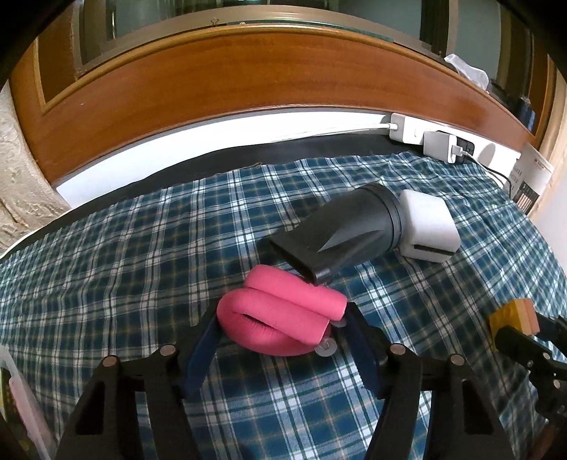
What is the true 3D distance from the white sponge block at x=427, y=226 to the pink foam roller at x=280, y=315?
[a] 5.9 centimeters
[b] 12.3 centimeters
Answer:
b
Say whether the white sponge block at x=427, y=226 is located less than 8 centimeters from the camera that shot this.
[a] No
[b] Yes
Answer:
a
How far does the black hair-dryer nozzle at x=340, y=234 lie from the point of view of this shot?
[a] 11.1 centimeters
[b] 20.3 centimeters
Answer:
a
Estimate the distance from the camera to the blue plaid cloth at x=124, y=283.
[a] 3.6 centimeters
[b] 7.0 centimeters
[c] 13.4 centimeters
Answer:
c
